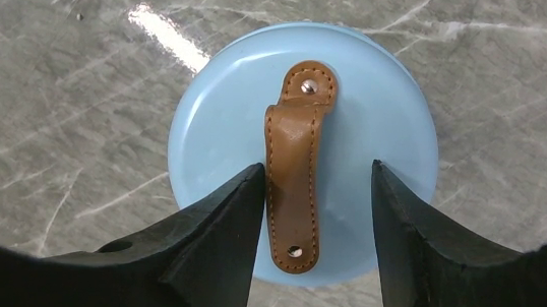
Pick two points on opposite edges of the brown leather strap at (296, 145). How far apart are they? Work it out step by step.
Real span ≈ 7.9 cm
Opposite edges: (282, 270), (306, 61)
Span in pixels = √((306 - 282)² + (270 - 61)²) = 210 px
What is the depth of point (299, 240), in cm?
14.7
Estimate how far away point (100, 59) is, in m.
0.315
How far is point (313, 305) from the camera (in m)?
0.359
